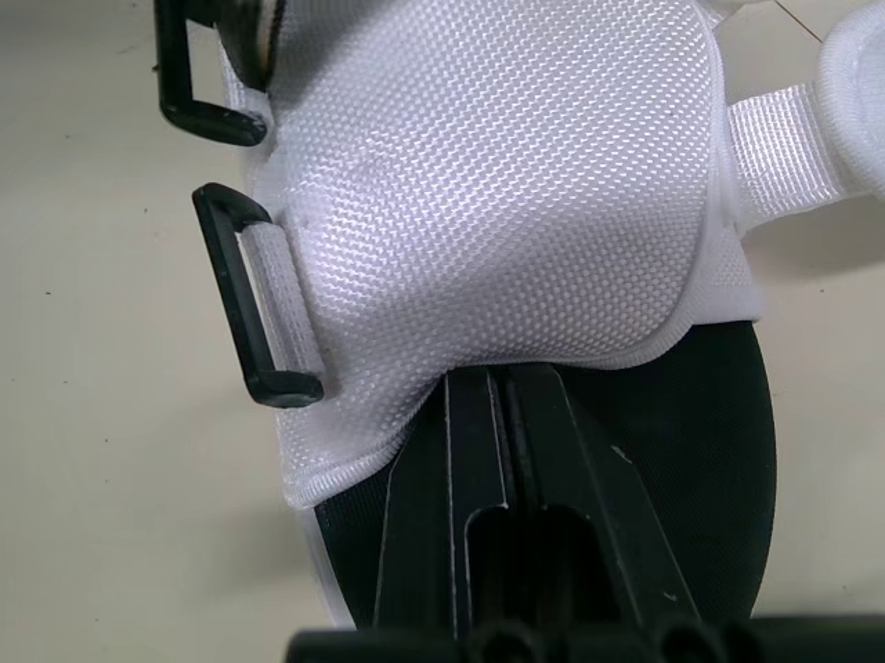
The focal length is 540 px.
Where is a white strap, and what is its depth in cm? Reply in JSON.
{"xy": [791, 169], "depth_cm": 9.4}
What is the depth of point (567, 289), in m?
0.082
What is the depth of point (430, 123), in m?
0.083
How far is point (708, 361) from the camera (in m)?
0.099
